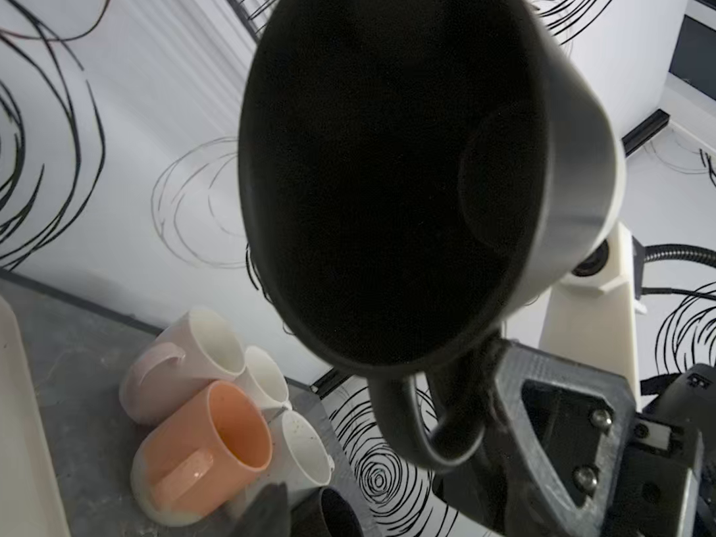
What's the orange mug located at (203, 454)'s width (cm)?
~8.5 centimeters

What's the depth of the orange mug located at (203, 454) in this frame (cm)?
~36.0 centimeters

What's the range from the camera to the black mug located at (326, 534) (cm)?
~42.5 centimeters

